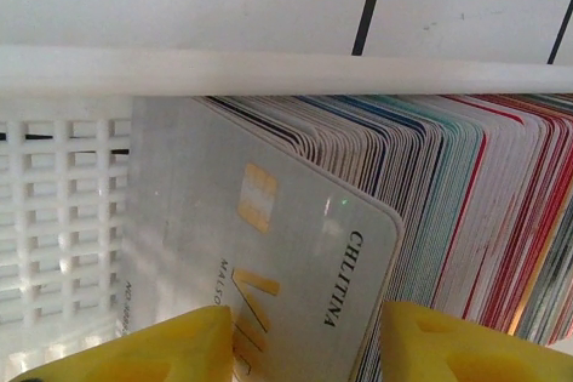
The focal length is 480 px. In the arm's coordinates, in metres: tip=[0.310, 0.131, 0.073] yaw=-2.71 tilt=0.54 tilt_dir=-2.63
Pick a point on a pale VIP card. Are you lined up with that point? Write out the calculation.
Pale VIP card: pixel (238, 224)
Going straight down, the gripper lands at: (197, 200)
Offset right in the picture ≈ -0.011 m (measured in the arm's xy plane; from this camera angle, the point appears right of the landing spot)
Offset up in the picture ≈ 0.025 m (measured in the arm's xy plane; from this camera angle, the point appears below the landing spot)
Picture right, in the arm's axes = (cos(yaw), sin(yaw)) = (cos(-2.71), sin(-2.71)) = (-0.908, -0.418)
Picture up, in the arm's axes = (-sin(yaw), cos(yaw)) = (0.418, -0.908)
Move = offset right × picture right + offset up × picture up = -0.011 × (-0.908, -0.418) + 0.025 × (0.418, -0.908) = (0.020, -0.018) m
Goal = tip + move = (0.310, 0.131) + (0.020, -0.018) = (0.330, 0.113) m
Distance to move = √(0.020² + (-0.018)²) = 0.027 m
Lined up (within 0.02 m)? 0.027 ≥ 0.02, so no
